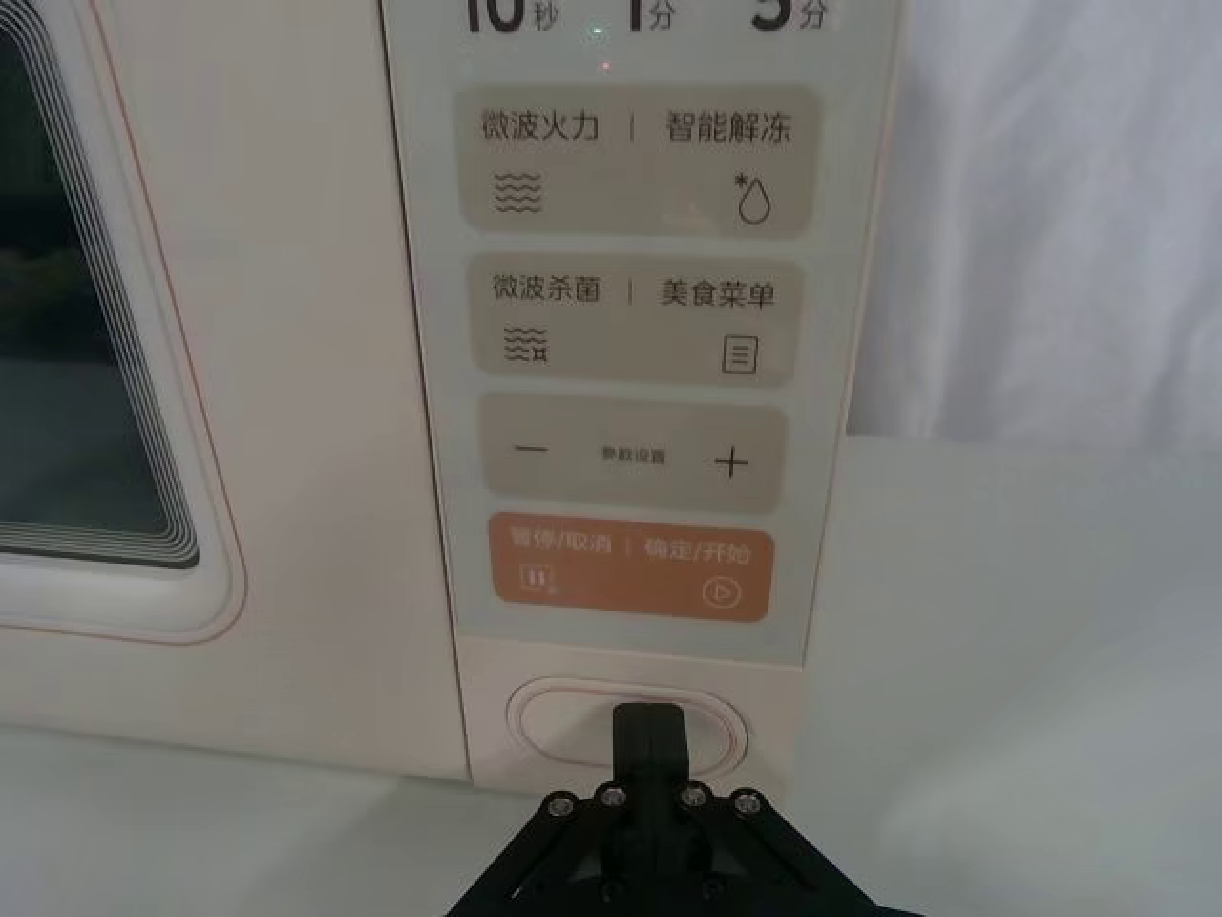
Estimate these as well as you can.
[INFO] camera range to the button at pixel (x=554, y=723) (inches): 7.2
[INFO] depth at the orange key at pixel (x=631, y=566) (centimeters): 15.8
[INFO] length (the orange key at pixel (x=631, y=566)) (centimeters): 6.0
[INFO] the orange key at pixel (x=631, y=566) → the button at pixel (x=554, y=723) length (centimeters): 5.2
